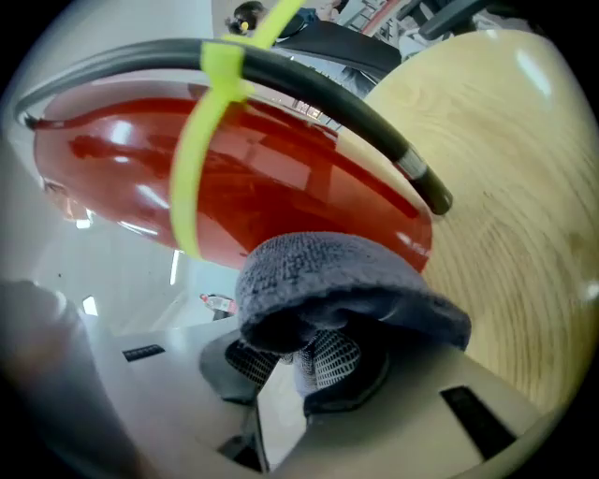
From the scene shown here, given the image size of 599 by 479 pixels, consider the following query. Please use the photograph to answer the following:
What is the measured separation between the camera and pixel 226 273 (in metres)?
5.049

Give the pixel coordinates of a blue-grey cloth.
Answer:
(331, 280)

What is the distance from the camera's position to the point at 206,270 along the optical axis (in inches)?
191.28

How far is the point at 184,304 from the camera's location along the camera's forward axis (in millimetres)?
4134

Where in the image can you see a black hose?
(328, 94)

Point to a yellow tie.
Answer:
[198,151]
